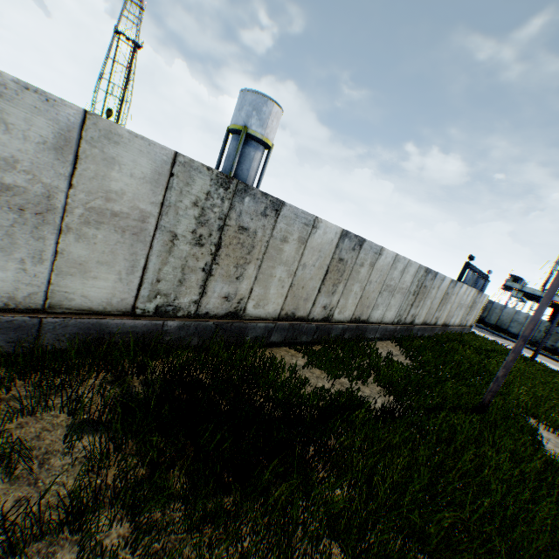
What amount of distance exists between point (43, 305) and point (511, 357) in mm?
10829

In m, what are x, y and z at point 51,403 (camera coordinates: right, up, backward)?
(-2.97, -1.62, -3.63)

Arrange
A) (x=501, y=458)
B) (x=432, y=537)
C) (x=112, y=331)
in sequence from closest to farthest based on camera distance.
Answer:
1. (x=432, y=537)
2. (x=112, y=331)
3. (x=501, y=458)

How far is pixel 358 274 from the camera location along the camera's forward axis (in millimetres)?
9328

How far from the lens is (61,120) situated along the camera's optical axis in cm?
354

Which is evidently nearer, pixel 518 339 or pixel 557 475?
pixel 557 475

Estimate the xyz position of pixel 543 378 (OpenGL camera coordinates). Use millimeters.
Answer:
(14180, -5320, -15000)

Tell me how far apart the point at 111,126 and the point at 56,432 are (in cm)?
405

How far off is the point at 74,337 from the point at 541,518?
8352 millimetres

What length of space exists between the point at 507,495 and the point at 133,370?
22.1 feet

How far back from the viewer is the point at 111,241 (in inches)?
173

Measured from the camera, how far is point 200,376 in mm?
5523

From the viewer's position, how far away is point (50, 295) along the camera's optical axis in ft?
13.7

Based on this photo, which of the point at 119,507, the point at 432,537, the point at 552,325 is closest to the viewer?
the point at 119,507

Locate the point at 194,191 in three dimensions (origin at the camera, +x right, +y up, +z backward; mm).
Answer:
(-1497, 1543, -4914)

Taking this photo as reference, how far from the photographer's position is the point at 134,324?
5.11m

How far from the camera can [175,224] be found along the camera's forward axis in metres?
4.93

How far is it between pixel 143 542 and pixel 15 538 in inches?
41.3

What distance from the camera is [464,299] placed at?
18844 millimetres

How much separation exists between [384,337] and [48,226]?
40.4 ft

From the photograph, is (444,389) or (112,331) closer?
(112,331)

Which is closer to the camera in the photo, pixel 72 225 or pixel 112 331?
pixel 72 225

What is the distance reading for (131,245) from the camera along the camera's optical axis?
4.61 meters
